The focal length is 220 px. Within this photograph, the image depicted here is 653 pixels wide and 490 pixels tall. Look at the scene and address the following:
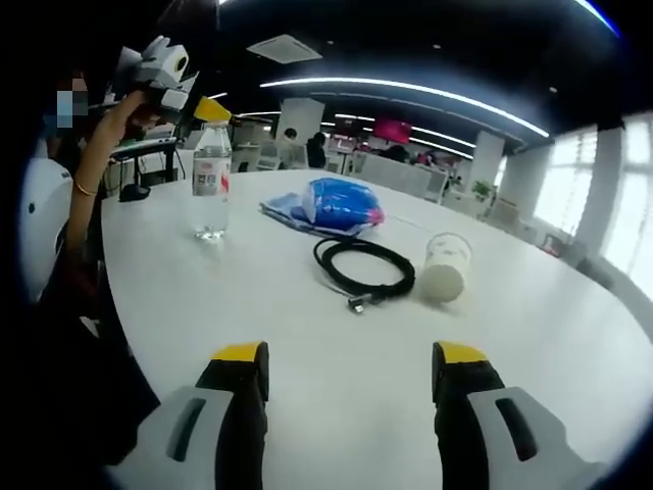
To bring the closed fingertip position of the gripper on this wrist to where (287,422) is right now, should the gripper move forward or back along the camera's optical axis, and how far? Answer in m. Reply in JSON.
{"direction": "back", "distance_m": 0.027}

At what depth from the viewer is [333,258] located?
30.9cm

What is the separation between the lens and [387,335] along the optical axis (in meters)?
0.195

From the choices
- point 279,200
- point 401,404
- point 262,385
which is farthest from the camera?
point 279,200

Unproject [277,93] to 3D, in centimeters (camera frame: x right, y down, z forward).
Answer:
(-155.5, -356.9, 383.7)

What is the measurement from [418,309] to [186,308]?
0.253m

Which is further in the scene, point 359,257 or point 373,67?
point 373,67

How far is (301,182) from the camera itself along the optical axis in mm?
812

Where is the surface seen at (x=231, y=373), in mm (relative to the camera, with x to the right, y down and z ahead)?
(-47, 52, 69)

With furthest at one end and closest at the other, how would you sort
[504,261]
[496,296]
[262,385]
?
[504,261]
[496,296]
[262,385]

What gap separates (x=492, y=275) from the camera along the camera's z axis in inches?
15.45

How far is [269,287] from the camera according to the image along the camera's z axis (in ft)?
0.727

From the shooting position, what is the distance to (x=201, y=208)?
25.4cm

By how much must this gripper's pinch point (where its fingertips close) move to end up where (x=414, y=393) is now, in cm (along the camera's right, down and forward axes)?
(4.5, 6.0, 0.9)

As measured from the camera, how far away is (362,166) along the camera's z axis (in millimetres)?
1446

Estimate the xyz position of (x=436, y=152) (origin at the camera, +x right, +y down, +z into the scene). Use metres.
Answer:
(2.095, -2.192, 4.267)

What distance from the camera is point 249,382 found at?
0.066m

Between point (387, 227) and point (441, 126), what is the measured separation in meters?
4.744

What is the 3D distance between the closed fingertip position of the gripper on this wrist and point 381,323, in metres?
0.088

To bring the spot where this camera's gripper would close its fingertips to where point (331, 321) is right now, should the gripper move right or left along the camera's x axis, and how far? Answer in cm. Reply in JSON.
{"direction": "left", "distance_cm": 2.4}

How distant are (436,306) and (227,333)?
239mm

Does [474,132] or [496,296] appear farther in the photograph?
[474,132]

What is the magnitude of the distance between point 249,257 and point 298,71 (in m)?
4.551

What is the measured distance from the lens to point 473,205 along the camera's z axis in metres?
2.710

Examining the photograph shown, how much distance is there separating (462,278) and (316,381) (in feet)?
0.625

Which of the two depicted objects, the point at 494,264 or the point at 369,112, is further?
the point at 369,112

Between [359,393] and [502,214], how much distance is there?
337.0 centimetres
